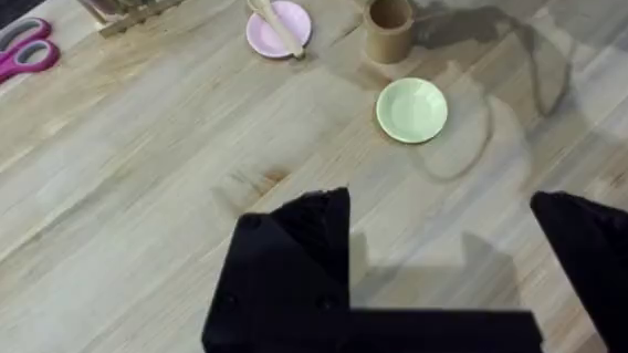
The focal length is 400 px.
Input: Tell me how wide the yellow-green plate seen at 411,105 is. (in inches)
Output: About 3.1 inches
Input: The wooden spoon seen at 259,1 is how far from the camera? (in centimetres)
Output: About 50.2 centimetres
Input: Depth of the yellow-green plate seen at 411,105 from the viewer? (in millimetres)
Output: About 461 millimetres
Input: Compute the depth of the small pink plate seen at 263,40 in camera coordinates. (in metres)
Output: About 0.493 metres
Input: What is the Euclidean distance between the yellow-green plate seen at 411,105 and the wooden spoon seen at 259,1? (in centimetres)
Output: About 23.3 centimetres
